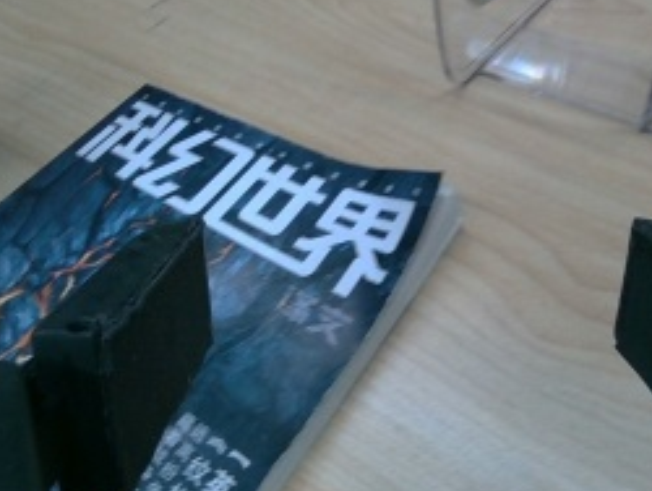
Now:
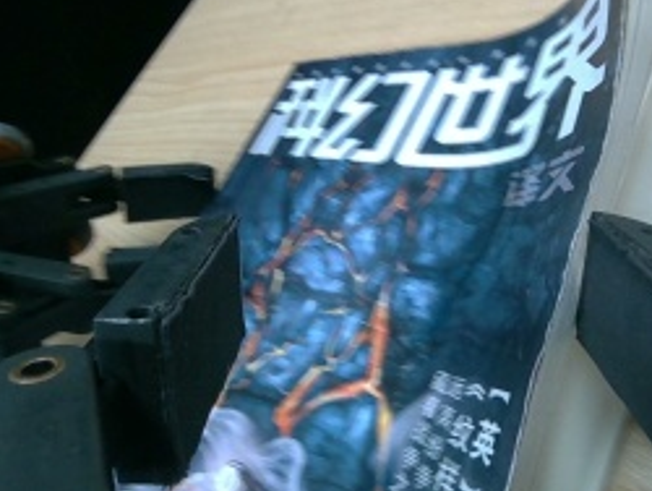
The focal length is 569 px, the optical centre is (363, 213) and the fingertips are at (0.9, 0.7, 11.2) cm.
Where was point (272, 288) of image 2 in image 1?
[60, 293]
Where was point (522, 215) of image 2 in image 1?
[289, 329]
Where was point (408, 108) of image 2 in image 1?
[227, 176]
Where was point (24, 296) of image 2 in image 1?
out of view
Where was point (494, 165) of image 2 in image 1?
[276, 265]
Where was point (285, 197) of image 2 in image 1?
[99, 212]
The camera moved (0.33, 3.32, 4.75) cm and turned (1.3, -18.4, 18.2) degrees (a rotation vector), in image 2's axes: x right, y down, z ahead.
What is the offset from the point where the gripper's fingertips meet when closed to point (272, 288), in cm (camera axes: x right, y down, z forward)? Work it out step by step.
Same point in image 1: (60, 293)
Lens distortion: small
Without the rotation = (60, 293) rotated by (-1.3, 18.4, -18.2) degrees = (300, 353)
Parallax in y = 353 - 288 = 65 px
Pixels from centre = 353 - 213 = 140 px
Depth = (focal length * move down - pixels from centre * move ahead) / parallax = (569 * 3.32 - 140 * 4.75) / 65 = (1889.08 - 665) / 65 = 1224.08 / 65 = 18.8 cm
Right of the camera = (x - centre x) * depth / focal length = (272 - 363) * 18.8 / 569 = -3.0 cm
Down from the camera = (y - centre y) * depth / focal length = (288 - 213) * 18.8 / 569 = 2.5 cm
Offset = (right, down, depth) - fingertips = (-3.0, 2.5, 18.8) - (0.9, 0.7, 11.2) = (-3.9, 1.8, 7.6) cm
If I closed now, would that point be between the fingertips? no
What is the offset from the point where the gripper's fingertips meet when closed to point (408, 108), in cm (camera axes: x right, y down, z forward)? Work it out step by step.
Same point in image 1: (227, 176)
Lens distortion: small
Without the rotation = (227, 176) rotated by (-1.3, 18.4, -18.2) degrees = (407, 204)
Parallax in y = 204 - 108 = 96 px
Pixels from centre = 204 - 213 = -9 px
Depth = (focal length * move down - pixels from centre * move ahead) / parallax = (569 * 3.32 - (-9) * 4.75) / 96 = (1889.08 - (-42.75)) / 96 = 1931.83 / 96 = 20.1 cm
Right of the camera = (x - centre x) * depth / focal length = (408 - 363) * 20.1 / 569 = 1.6 cm
Down from the camera = (y - centre y) * depth / focal length = (108 - 213) * 20.1 / 569 = -3.7 cm
Offset = (right, down, depth) - fingertips = (1.6, -3.7, 20.1) - (0.9, 0.7, 11.2) = (0.7, -4.4, 8.9) cm
If I closed now, would that point be between the fingertips? no
